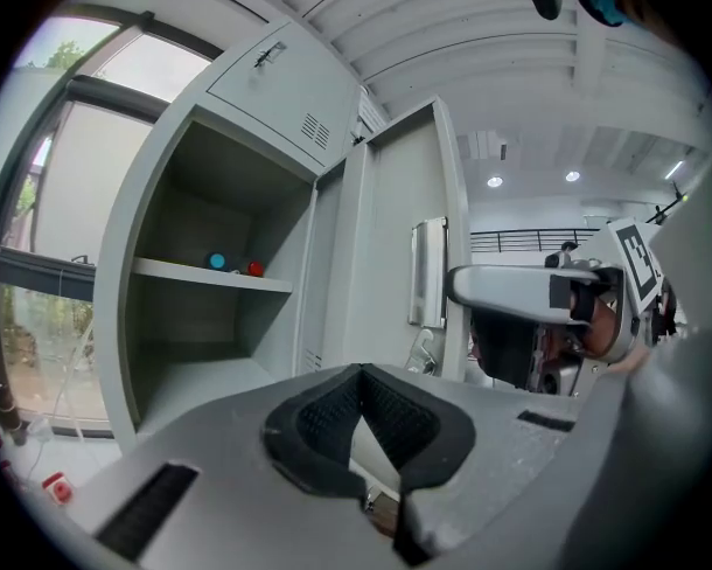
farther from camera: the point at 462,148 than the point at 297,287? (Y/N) Y
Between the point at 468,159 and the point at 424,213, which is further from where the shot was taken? the point at 468,159
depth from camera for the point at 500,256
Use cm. 447.0 centimetres
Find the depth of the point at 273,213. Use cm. 44.6 centimetres
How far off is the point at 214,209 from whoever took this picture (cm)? 44.9 centimetres
